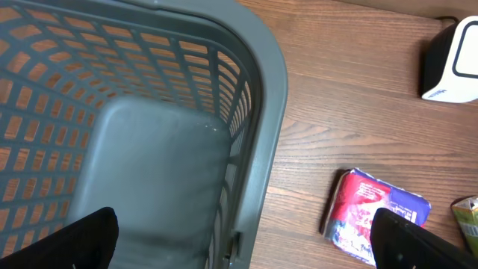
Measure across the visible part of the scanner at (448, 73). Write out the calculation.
Physical size ≈ 12.7 cm
Opposite edges: (448, 27), (448, 101)
Size in pixels = 101 - 27 = 74 px
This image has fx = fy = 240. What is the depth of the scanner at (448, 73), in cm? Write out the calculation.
Depth = focal length · physical size / size in pixels = 240 · 12.7 / 74 = 41.2 cm
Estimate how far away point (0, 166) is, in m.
0.28
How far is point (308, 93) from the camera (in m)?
0.45
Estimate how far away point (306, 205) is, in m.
0.42
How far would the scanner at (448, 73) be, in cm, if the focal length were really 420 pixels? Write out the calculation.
Depth = focal length · physical size / size in pixels = 420 · 12.7 / 74 = 72.1 cm
